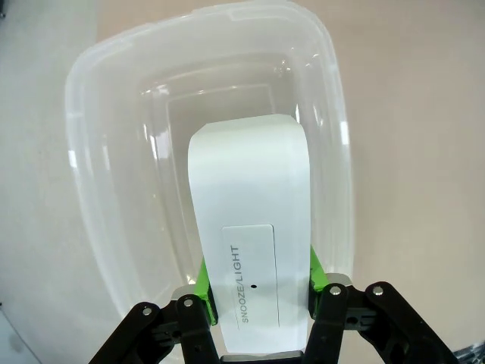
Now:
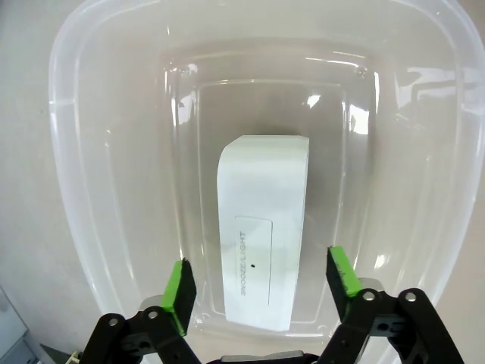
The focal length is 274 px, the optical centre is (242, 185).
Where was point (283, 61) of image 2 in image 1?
[222, 75]
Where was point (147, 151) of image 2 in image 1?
[134, 152]
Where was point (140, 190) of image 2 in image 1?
[131, 181]
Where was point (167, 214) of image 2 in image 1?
[154, 202]
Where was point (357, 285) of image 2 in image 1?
on the gripper
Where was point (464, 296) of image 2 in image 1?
[428, 249]
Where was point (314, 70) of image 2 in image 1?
[245, 77]
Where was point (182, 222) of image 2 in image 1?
[166, 208]
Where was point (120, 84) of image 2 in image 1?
[111, 104]
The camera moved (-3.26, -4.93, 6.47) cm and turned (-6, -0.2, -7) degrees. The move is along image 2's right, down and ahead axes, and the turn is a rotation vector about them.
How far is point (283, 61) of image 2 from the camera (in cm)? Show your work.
Same point in image 1: (222, 75)
Lens distortion: too large to triangulate
Depth by eye ≈ 17.8 cm
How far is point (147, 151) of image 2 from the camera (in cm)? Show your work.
Same point in image 1: (134, 152)
Lens distortion: too large to triangulate
Depth by eye ≈ 19.9 cm
